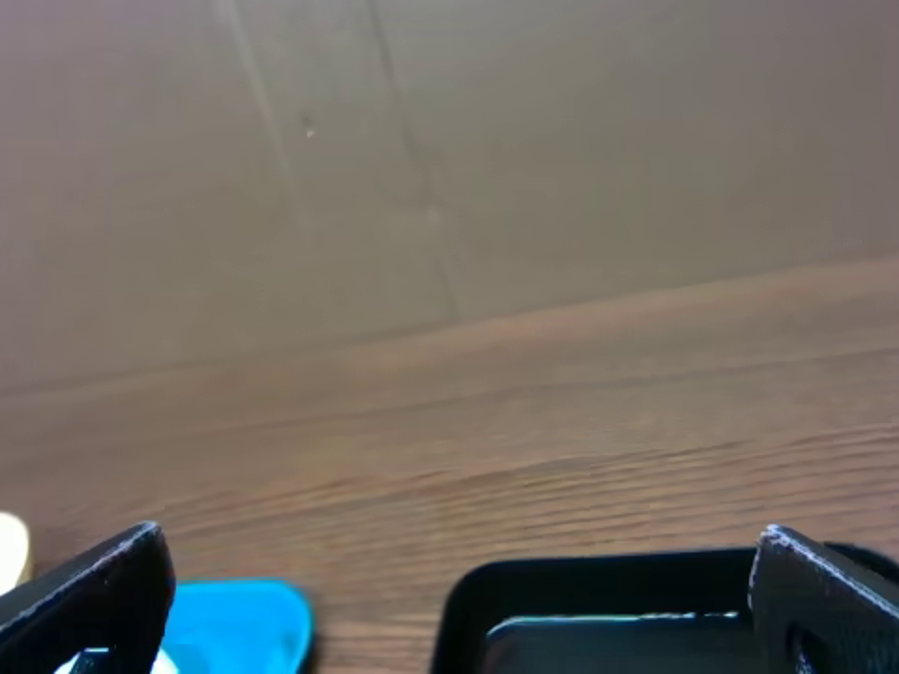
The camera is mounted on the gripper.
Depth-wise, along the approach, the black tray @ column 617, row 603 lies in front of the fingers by 134 millimeters.
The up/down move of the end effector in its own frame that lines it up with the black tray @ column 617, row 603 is 161 millimeters down.
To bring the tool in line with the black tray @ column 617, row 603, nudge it right.
